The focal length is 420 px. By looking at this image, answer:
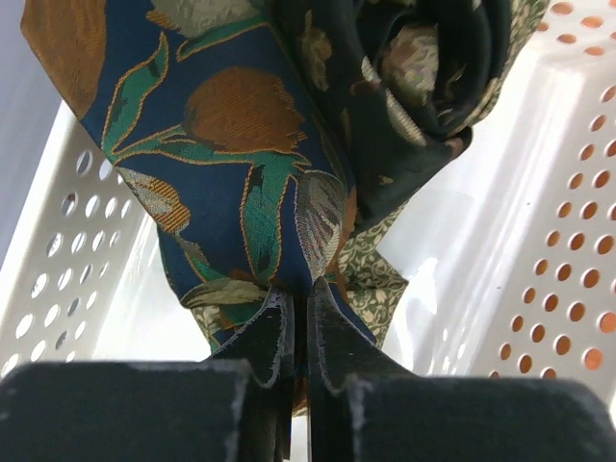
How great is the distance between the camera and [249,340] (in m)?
0.087

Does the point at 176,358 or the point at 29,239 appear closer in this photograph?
the point at 29,239

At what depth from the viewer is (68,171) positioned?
5.21 inches

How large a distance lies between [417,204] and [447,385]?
190mm

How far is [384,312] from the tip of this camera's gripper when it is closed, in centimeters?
6.6

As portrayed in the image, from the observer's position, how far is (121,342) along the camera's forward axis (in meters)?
0.210

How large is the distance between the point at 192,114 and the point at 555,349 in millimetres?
172

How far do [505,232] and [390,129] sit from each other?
12.1 centimetres

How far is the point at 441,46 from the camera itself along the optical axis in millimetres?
159

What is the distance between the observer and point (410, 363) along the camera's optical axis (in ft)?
0.724

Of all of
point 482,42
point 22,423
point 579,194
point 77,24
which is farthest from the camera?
point 579,194

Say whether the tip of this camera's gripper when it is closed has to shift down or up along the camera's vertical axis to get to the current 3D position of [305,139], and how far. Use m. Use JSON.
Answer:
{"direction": "up", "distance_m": 0.047}

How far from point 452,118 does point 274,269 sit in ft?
0.288

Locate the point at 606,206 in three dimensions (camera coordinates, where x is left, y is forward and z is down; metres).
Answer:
(-0.128, 0.176, -0.010)

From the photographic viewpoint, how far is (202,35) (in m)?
0.125

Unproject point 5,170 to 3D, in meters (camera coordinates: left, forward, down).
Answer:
(0.147, 0.200, -0.029)

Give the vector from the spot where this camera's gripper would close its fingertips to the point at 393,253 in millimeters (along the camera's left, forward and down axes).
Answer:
(-46, 68, -7)

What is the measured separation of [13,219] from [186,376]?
22.3 centimetres

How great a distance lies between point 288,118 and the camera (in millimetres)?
129

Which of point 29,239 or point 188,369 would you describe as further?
point 29,239

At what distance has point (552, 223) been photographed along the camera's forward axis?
0.668 feet

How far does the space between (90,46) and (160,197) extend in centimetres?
4.5

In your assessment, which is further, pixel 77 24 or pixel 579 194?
pixel 579 194

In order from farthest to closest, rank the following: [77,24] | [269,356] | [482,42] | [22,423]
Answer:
[482,42] → [77,24] → [269,356] → [22,423]

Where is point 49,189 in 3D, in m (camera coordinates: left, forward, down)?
(0.079, 0.127, -0.013)

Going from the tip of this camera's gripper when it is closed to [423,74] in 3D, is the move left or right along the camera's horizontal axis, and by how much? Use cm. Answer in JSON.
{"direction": "right", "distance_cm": 4.2}

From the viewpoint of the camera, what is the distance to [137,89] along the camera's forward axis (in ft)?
0.390
